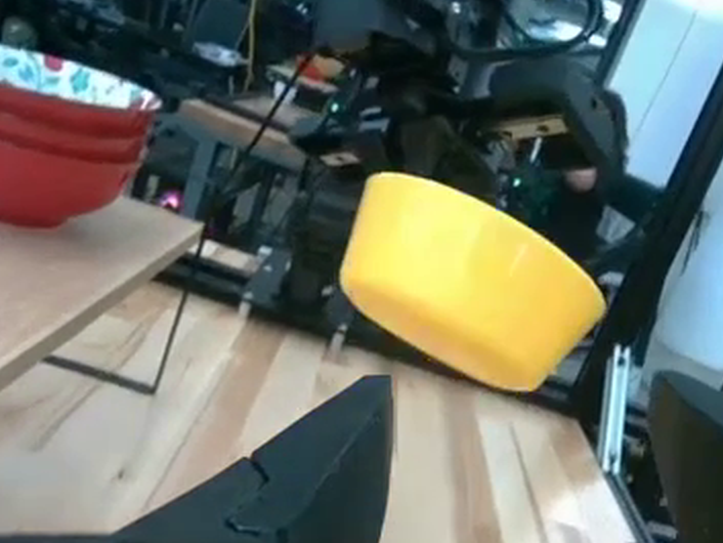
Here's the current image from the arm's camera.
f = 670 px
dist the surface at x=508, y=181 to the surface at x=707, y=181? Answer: Straight line: 45.9 cm.
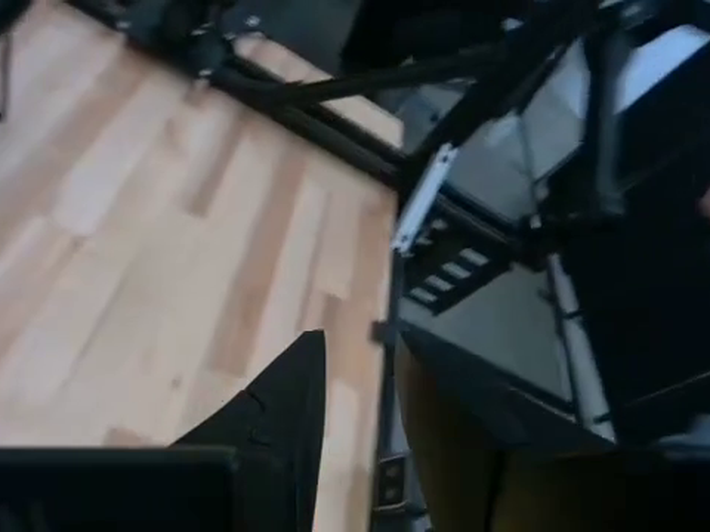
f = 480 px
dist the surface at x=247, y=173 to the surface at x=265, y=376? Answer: Straight line: 52.1 cm.
